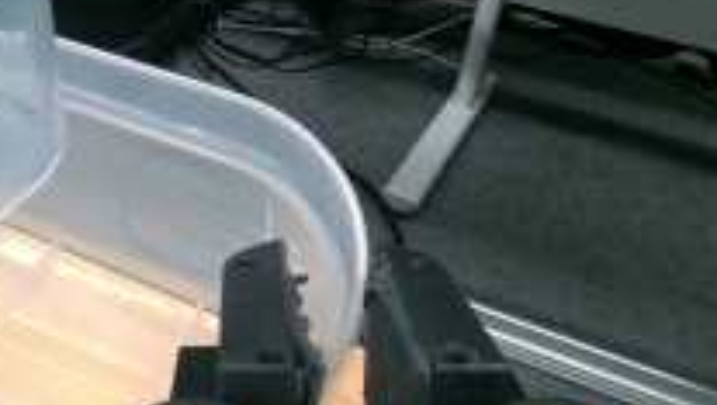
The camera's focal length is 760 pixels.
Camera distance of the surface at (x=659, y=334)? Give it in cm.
Looks like 120.1 centimeters.
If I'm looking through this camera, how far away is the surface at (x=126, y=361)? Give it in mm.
Estimated at 250 millimeters.
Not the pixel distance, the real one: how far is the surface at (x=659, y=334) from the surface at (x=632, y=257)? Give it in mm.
It comes to 163 millimeters.
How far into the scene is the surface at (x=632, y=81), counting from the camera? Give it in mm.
I'd say 1758 millimeters.
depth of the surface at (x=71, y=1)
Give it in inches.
The camera is 56.7 inches from the surface at (x=71, y=1).
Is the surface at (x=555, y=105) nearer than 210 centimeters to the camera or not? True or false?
true
